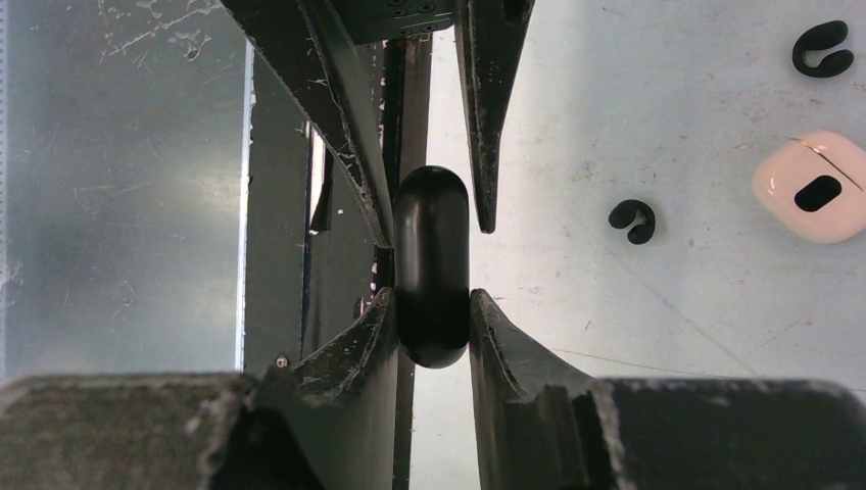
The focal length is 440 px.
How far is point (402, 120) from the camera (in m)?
0.315
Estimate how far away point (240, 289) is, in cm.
36.4
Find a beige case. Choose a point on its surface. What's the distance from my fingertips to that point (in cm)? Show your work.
Where the fingertips would meet: at (434, 298), depth ≈ 14.9 cm
Beige case: at (819, 153), depth ≈ 21.0 cm
Ahead = object depth - fingertip depth = 21.0 - 14.9 = 6.1 cm
Right of the fingertips ≈ 18.6 cm
Down from the fingertips ≈ -6.2 cm
Distance = sqrt(ahead^2 + right^2 + down^2) = sqrt(6.1^2 + 18.6^2 + (-6.2)^2) = 20.5 cm
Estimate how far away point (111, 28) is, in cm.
41.3
